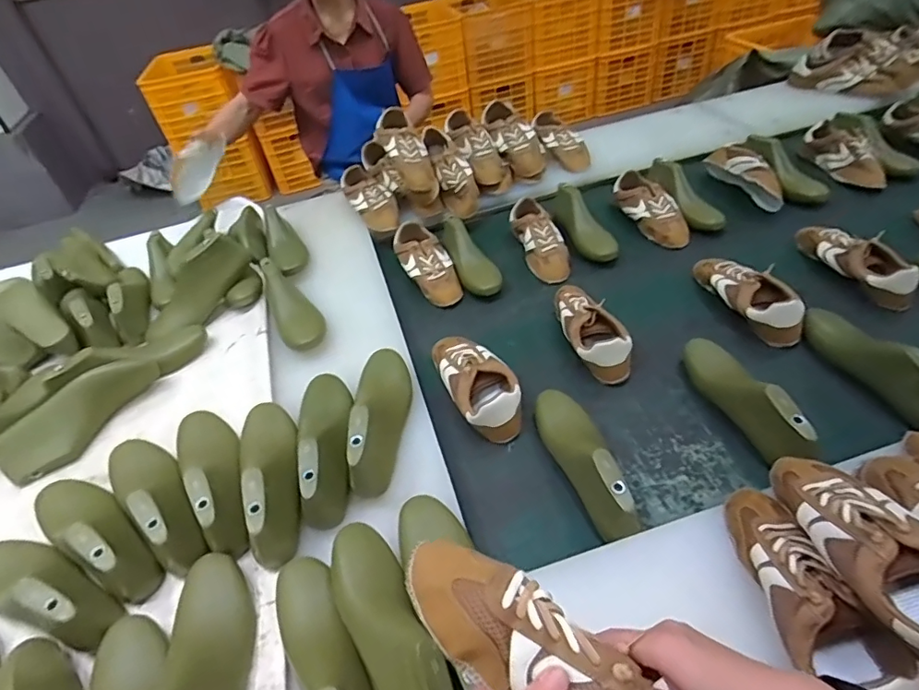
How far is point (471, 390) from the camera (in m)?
0.798
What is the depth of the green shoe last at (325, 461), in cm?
71.7
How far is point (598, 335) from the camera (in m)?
0.860
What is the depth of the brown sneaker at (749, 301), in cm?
92.0
